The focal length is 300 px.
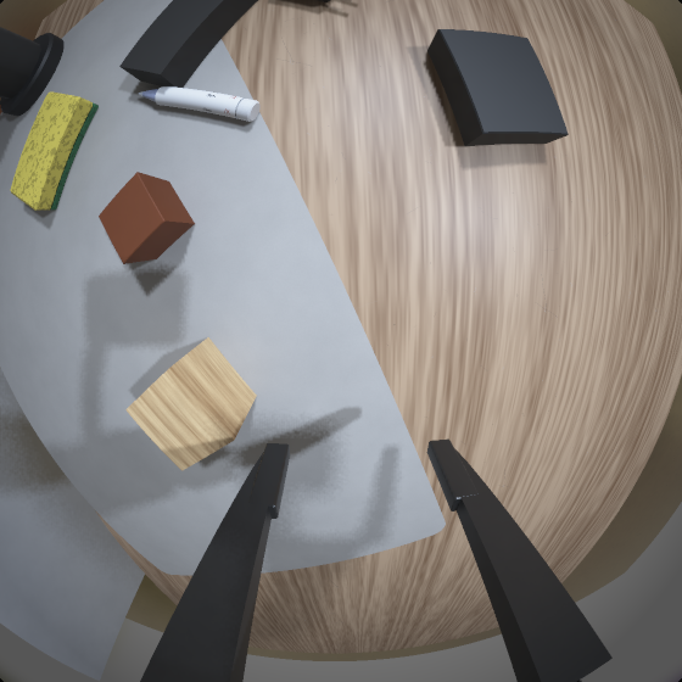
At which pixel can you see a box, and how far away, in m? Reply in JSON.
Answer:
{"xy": [496, 88], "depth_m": 0.103}

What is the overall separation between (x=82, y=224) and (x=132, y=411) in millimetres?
141

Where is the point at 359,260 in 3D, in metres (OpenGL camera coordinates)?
(0.010, 0.045, -0.160)

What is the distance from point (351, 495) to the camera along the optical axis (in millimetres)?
214

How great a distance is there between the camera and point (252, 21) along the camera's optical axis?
106mm

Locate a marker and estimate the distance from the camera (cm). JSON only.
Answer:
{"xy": [205, 101], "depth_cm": 11.6}

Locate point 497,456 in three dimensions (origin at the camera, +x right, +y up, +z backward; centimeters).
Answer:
(12.6, -9.3, -20.6)

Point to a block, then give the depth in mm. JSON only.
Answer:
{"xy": [194, 406], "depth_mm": 133}

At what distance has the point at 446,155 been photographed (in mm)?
140

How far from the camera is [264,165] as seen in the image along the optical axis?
5.59 inches

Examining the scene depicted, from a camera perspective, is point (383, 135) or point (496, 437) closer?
point (383, 135)

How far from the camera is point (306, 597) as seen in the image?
0.282m

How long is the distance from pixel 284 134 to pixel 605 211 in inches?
9.03

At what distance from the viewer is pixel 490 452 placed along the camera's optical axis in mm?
204

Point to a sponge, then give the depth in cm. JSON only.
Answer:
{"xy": [63, 158], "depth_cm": 11.8}

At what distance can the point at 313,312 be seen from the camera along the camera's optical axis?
0.554 ft

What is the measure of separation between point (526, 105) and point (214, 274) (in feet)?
0.677

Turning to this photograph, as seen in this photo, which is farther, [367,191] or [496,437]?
[496,437]

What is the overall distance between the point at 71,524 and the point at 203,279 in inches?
27.88

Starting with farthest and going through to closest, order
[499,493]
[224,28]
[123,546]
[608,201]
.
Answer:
1. [123,546]
2. [499,493]
3. [608,201]
4. [224,28]

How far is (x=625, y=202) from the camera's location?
140 millimetres
